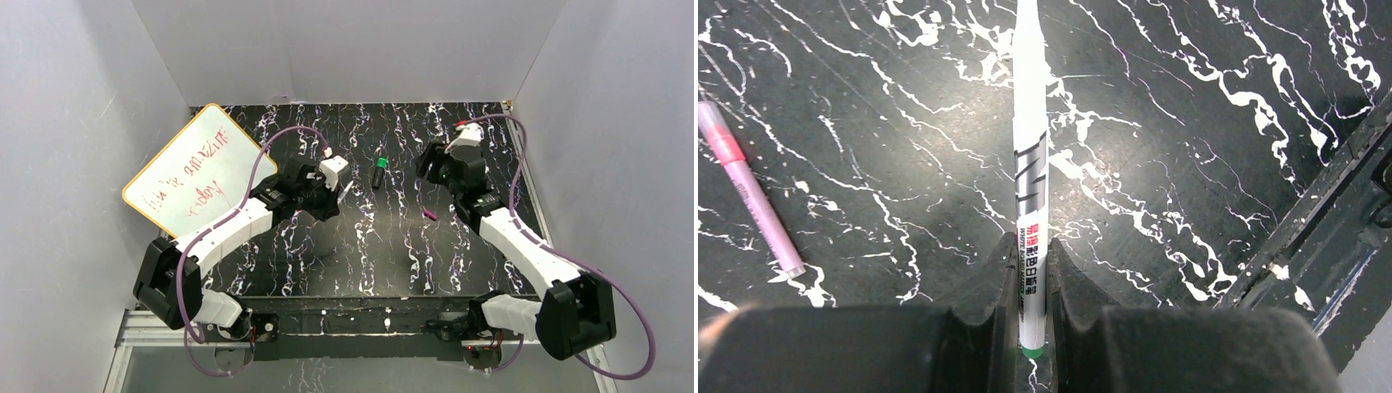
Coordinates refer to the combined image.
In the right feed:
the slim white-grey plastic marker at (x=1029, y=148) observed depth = 3.7 in.
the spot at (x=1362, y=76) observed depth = 12.6 in.
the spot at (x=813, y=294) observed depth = 9.4 in.
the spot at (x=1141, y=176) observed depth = 11.1 in.
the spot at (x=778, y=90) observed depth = 8.9 in.
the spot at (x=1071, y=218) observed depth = 10.7 in.
